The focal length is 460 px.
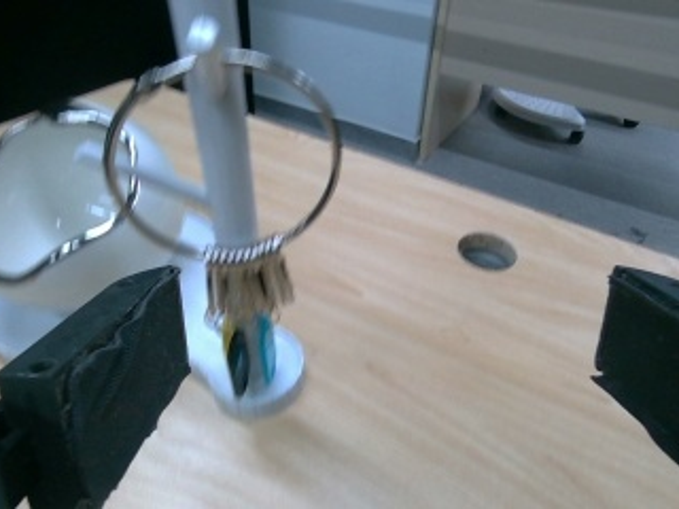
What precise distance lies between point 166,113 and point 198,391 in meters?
0.411

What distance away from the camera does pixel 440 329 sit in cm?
32.2

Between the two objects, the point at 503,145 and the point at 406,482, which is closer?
the point at 406,482

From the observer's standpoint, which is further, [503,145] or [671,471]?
[503,145]

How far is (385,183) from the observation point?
462 millimetres

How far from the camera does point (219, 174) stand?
18.1 centimetres

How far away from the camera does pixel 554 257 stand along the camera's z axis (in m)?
0.382

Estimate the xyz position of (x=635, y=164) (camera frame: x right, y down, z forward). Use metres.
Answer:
(1.110, -0.338, 1.688)

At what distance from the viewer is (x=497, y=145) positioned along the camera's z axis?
1754mm

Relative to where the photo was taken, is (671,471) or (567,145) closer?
(671,471)

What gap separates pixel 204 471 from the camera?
0.246m

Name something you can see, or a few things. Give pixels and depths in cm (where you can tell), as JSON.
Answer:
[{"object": "key ring", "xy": [245, 278]}, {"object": "post", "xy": [219, 158], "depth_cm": 17.6}]

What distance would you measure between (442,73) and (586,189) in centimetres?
63.2

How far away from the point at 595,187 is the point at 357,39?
94.8cm

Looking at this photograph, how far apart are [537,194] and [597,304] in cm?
127.9

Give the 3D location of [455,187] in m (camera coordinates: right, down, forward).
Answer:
(0.116, -0.067, 0.461)

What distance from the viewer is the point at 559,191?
152.1 cm

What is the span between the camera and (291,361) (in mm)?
283
